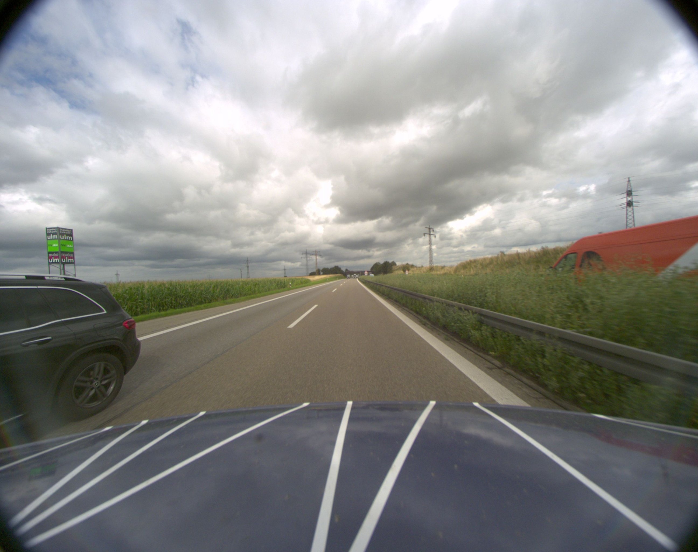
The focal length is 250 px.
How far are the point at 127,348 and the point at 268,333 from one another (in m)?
4.35

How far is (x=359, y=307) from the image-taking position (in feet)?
41.7

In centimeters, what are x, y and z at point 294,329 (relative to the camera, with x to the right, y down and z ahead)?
(-183, 164, 801)

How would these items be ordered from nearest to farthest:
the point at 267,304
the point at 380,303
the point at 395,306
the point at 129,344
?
the point at 129,344 → the point at 395,306 → the point at 380,303 → the point at 267,304

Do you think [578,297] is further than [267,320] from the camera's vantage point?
No

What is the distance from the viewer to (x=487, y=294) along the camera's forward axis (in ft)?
17.4

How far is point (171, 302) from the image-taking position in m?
17.2

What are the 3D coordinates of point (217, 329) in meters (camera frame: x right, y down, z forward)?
(-4.51, 1.71, 8.33)

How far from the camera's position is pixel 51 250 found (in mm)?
75853

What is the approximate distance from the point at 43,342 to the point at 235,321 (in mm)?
7559

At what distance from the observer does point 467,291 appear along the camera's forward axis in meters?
6.44

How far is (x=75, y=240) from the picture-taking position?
79.1 m

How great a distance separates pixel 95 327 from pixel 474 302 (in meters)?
6.48

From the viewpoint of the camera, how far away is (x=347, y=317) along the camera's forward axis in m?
9.74

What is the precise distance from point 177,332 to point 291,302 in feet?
27.8

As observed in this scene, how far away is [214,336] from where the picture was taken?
7.24 metres

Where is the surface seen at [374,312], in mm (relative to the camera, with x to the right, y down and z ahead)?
(1061, 1479, 10751)

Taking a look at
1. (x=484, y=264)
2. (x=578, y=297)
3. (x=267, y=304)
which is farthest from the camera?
(x=484, y=264)

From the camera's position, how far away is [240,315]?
11498 mm

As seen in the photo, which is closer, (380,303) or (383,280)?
(380,303)

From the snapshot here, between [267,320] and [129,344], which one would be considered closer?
[129,344]

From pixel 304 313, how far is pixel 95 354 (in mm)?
8611

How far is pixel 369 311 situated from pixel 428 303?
3.35m
